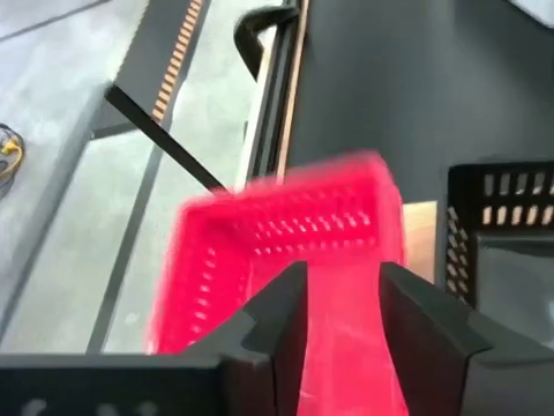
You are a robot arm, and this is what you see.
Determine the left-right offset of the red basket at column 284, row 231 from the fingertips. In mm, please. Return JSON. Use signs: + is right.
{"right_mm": -25}
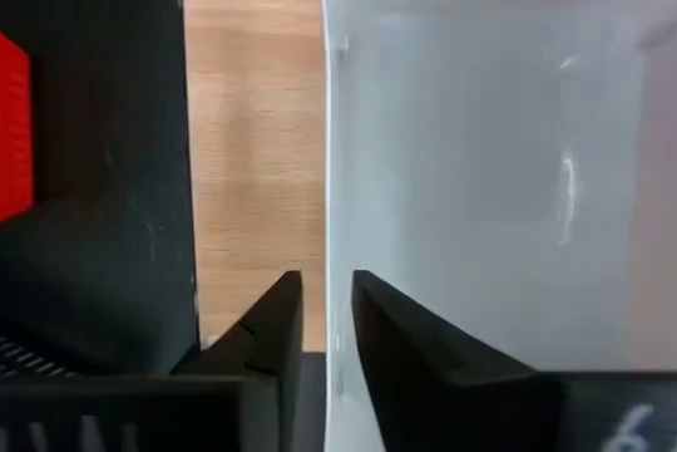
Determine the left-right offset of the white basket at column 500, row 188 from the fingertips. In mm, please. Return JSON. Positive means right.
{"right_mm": 78}
